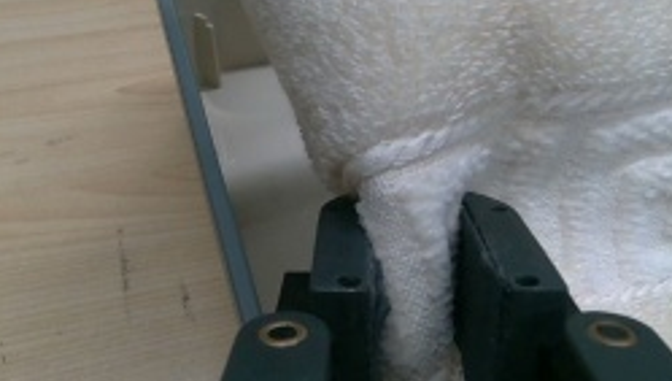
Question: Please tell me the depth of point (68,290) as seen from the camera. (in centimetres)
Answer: Approx. 22.3 cm

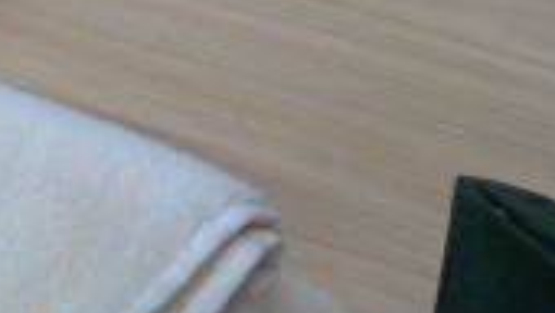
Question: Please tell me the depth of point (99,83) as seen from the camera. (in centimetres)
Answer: Approx. 24.6 cm

